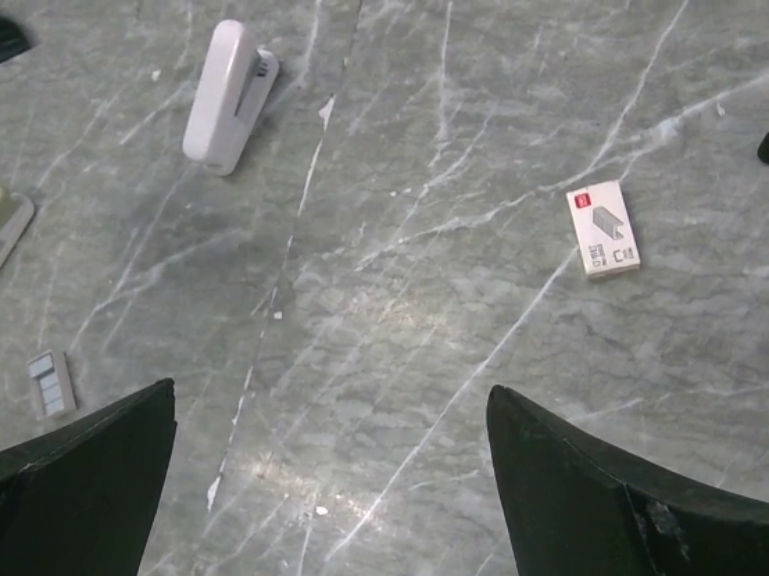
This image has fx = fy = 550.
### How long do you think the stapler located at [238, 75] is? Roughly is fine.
4 in

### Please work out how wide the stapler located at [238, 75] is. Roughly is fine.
2 in

